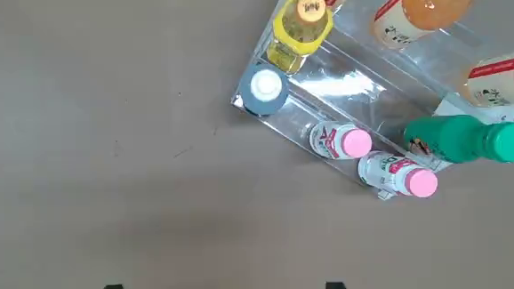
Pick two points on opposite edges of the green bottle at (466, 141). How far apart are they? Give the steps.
Physical span: about 6.1 cm
Opposite edges: (466, 115), (466, 161)
Span in pixels = 161 - 115 = 46 px
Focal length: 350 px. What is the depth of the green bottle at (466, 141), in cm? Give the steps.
Depth = focal length * physical span / span in pixels = 350 * 6.1 / 46 = 46.4 cm
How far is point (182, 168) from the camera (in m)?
0.67
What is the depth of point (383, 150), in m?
0.60
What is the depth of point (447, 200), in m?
0.68
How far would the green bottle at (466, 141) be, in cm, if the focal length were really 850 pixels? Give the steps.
Depth = focal length * physical span / span in pixels = 850 * 6.1 / 46 = 112.7 cm
